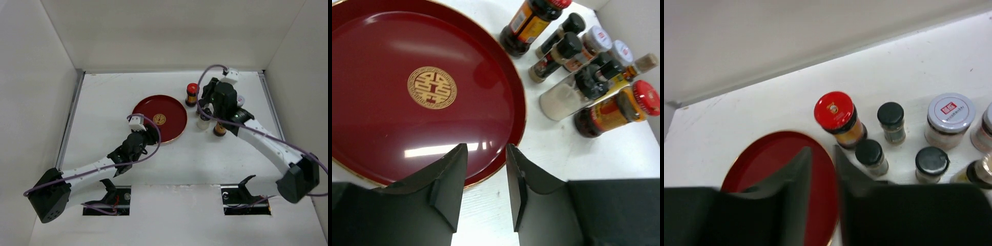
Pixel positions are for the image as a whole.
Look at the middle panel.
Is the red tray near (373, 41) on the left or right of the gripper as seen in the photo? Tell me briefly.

Easy: left.

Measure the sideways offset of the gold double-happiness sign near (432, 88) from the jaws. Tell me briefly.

Roughly 8.3 cm left.

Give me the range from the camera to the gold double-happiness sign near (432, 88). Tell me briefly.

Estimated at 29.1 cm.

